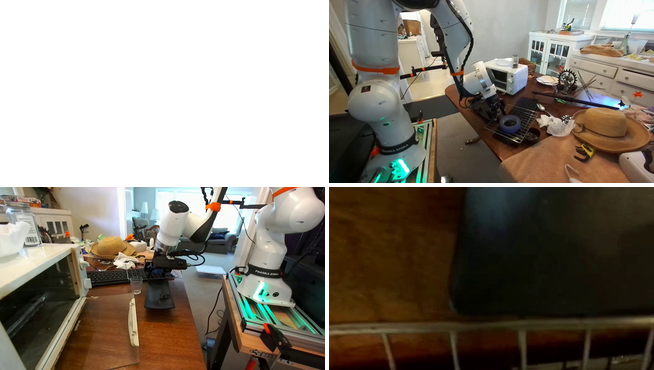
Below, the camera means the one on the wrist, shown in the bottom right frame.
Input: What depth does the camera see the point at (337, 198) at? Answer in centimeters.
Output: about 14.1 centimeters
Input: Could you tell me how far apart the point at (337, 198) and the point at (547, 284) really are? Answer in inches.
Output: about 2.7 inches
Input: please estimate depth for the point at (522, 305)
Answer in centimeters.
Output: about 12.4 centimeters
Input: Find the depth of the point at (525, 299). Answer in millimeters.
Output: about 123 millimeters
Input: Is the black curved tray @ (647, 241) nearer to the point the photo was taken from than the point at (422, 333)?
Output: yes
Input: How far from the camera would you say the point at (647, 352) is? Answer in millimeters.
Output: about 176 millimeters
